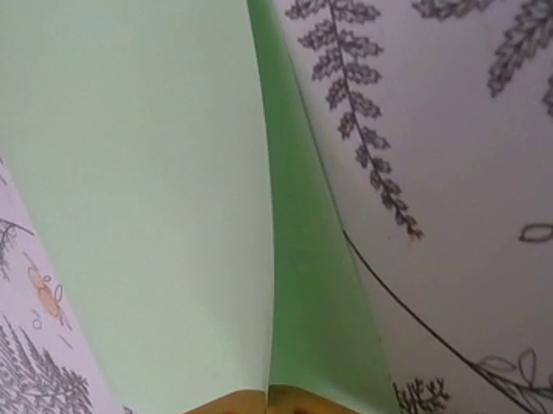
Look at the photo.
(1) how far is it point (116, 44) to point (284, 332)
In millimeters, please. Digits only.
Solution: 56
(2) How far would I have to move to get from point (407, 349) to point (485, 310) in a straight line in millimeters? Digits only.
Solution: 16
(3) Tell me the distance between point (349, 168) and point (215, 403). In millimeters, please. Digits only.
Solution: 37
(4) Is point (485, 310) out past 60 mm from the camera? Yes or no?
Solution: yes
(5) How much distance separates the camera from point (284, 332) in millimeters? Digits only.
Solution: 104
